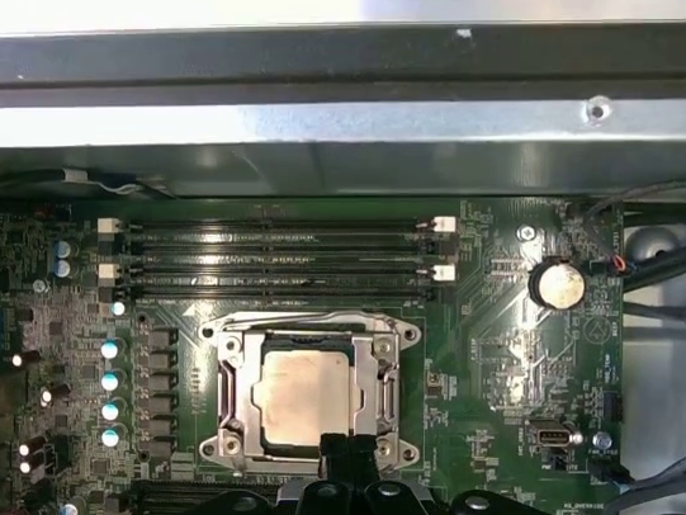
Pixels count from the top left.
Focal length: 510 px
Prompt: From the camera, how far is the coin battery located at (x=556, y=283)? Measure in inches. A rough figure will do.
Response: ~9 inches

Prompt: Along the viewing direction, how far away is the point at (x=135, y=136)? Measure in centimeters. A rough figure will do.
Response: ~8 centimeters

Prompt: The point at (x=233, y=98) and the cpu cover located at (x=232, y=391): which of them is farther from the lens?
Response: the cpu cover located at (x=232, y=391)

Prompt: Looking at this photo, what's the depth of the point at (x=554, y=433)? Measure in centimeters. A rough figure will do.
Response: ~22 centimeters

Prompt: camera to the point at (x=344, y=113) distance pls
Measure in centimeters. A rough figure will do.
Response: ~8 centimeters

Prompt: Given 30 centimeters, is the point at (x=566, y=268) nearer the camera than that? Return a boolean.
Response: true

